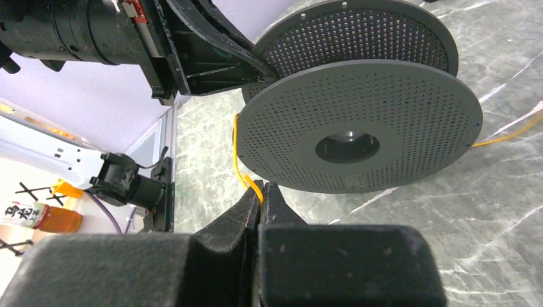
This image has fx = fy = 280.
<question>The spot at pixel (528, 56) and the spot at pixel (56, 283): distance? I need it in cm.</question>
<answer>Approx. 39.0 centimeters</answer>
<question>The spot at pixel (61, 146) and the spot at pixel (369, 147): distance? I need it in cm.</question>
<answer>Approx. 48.5 centimeters</answer>
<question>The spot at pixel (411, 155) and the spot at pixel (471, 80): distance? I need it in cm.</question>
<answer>Approx. 14.3 centimeters</answer>
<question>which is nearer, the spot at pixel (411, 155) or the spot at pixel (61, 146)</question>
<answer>The spot at pixel (411, 155)</answer>
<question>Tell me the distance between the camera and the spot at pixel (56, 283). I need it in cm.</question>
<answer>Approx. 3.0 centimeters</answer>
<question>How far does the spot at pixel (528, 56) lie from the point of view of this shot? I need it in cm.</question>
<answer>Approx. 27.8 centimeters</answer>
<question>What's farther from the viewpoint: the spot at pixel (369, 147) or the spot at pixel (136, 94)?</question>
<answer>The spot at pixel (136, 94)</answer>
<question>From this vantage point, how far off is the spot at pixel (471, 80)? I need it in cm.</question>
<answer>Approx. 30.4 centimeters</answer>
